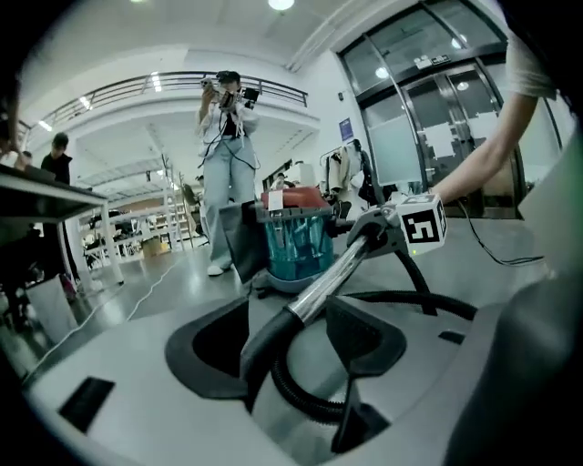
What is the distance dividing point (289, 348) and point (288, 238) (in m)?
0.330

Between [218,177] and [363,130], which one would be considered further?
[363,130]

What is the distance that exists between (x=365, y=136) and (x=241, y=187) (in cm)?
298.9

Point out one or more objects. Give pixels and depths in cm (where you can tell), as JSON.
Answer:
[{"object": "ribbed black hose", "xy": [301, 400]}, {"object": "dark table", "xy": [45, 197]}, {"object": "standing person", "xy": [226, 163], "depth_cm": 80.2}, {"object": "black curved handle", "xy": [260, 340]}]

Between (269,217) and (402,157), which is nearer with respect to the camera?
(269,217)

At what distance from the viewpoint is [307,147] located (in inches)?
142.11

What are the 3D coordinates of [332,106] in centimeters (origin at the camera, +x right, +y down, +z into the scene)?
(101.4, -297.1, 253.4)

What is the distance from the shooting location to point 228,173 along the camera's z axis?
32.30 inches

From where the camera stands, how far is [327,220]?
1.686 feet

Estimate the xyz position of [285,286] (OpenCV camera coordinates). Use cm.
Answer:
(-1.4, 21.1, 50.3)

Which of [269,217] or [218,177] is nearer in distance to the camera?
[269,217]

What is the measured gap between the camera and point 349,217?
2357 millimetres

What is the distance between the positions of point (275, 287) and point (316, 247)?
233 mm

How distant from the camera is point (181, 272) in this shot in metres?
0.949

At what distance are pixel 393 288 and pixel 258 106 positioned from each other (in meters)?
3.454

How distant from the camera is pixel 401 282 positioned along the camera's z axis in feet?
1.563

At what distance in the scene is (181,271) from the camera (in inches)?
38.19

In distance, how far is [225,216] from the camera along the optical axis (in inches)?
21.40
